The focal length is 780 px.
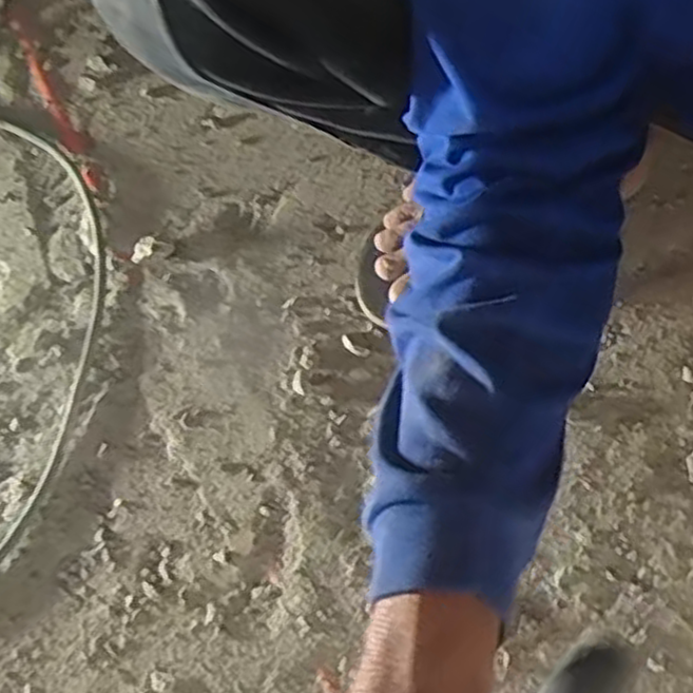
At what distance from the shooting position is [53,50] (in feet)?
2.56

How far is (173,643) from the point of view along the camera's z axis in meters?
0.55

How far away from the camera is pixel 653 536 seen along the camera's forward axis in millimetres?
535

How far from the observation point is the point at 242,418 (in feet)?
1.98

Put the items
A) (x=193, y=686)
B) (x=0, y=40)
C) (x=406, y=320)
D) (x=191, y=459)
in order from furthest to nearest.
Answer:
(x=0, y=40) > (x=191, y=459) > (x=193, y=686) > (x=406, y=320)

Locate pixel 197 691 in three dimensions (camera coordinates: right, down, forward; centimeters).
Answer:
(-9.6, 22.6, 53.6)

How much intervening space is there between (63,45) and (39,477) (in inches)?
16.73

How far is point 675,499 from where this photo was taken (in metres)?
0.54

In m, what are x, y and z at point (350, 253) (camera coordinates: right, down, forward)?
(0.004, -0.077, 0.646)

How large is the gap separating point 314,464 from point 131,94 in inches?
15.67

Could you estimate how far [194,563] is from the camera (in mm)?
569

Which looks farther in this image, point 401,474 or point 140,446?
point 140,446

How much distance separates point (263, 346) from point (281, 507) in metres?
0.13

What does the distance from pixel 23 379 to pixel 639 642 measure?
49.8 cm

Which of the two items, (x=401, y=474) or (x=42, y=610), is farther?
(x=42, y=610)

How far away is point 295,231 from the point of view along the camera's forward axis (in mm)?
659

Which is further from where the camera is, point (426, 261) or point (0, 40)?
point (0, 40)

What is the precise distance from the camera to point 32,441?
622 millimetres

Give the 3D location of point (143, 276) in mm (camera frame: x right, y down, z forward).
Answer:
(-166, -58, 663)

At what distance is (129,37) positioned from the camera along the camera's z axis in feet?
1.00

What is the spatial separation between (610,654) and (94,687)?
394 millimetres

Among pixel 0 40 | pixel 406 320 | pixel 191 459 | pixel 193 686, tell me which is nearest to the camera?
pixel 406 320

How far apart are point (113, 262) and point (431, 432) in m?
0.48
